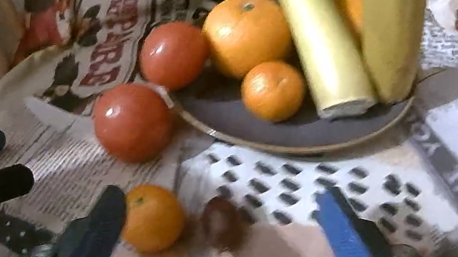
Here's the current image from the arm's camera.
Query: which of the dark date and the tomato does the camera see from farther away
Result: The tomato.
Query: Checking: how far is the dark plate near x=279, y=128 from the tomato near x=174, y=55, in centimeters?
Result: 7.9 centimeters.
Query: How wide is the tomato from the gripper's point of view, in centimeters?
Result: 4.4 centimeters.
